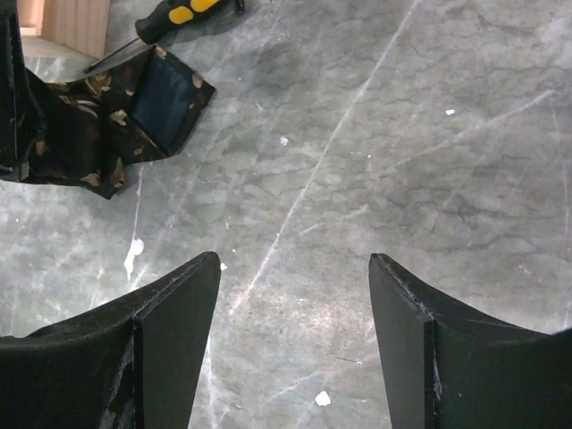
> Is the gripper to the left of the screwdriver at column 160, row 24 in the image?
No
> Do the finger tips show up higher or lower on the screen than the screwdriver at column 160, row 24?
Lower
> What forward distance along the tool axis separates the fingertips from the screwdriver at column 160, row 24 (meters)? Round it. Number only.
0.18
